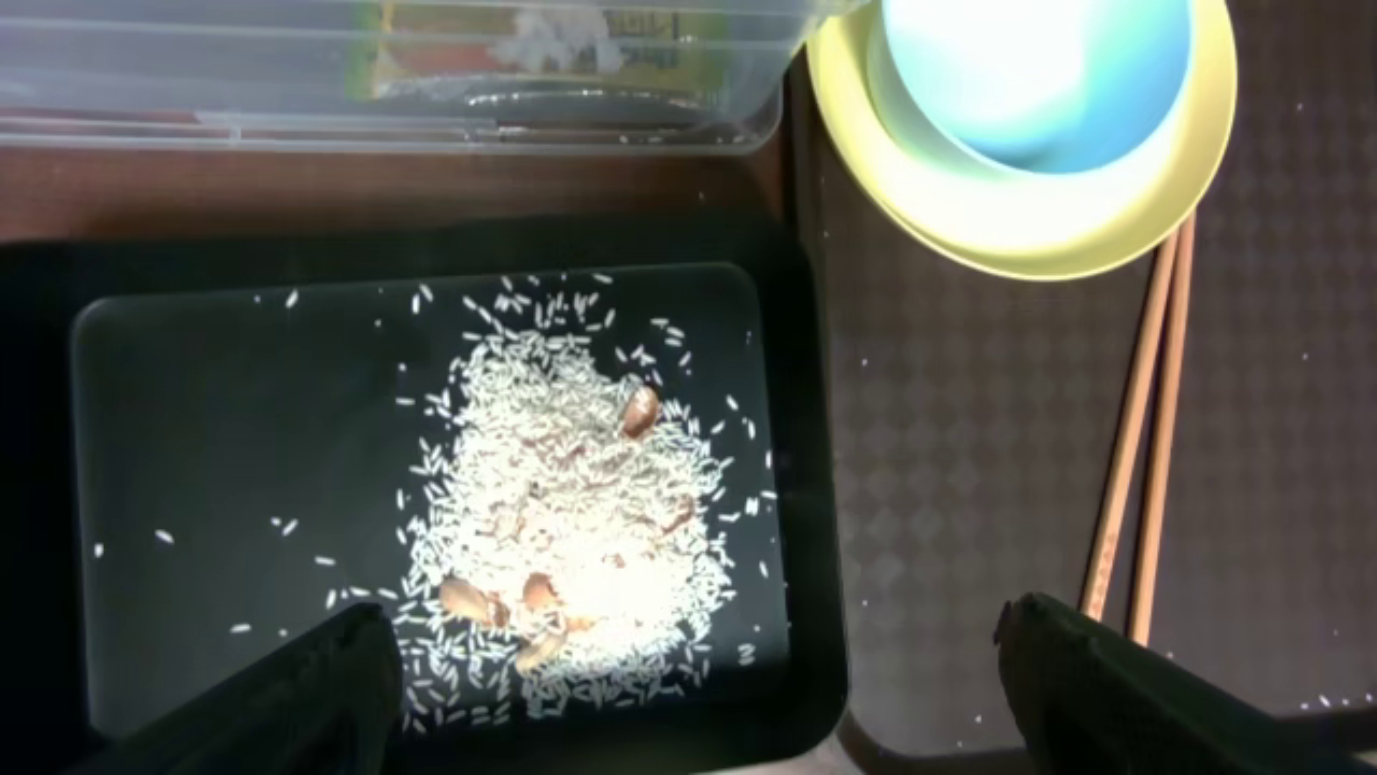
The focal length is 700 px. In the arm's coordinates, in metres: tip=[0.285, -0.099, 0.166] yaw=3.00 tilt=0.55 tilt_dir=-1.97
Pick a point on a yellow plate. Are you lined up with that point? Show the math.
Yellow plate: pixel (1072, 248)
Spot straight below the gripper: (619, 512)
Gap right in the image ≈ 0.182 m
Gap up in the image ≈ 0.109 m
Image right, in the arm's axes = (cos(yaw), sin(yaw)) = (cos(3.00), sin(3.00)) = (-0.990, 0.141)
Image up, in the arm's axes = (-sin(yaw), cos(yaw)) = (-0.141, -0.990)
Move = gap right × image right + gap up × image up = 0.182 × (-0.990, 0.141) + 0.109 × (-0.141, -0.990) = (-0.196, -0.082) m
New position = tip + move = (0.285, -0.099) + (-0.196, -0.082) = (0.089, -0.181) m
Length of the move = √((-0.196)² + (-0.082)²) = 0.212 m
Lined up (within 0.02 m)? 0.212 ≥ 0.02, so no
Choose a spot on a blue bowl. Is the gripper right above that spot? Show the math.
Blue bowl: pixel (1044, 78)
Spot straight below the gripper: (619, 512)
Gap right in the image ≈ 0.177 m
Gap up in the image ≈ 0.185 m
Image right, in the arm's axes = (cos(yaw), sin(yaw)) = (cos(3.00), sin(3.00)) = (-0.990, 0.141)
Image up, in the arm's axes = (-sin(yaw), cos(yaw)) = (-0.141, -0.990)
Move = gap right × image right + gap up × image up = 0.177 × (-0.990, 0.141) + 0.185 × (-0.141, -0.990) = (-0.201, -0.158) m
New position = tip + move = (0.285, -0.099) + (-0.201, -0.158) = (0.084, -0.257) m
Length of the move = √((-0.201)² + (-0.158)²) = 0.256 m
Lined up (within 0.02 m)? 0.256 ≥ 0.02, so no
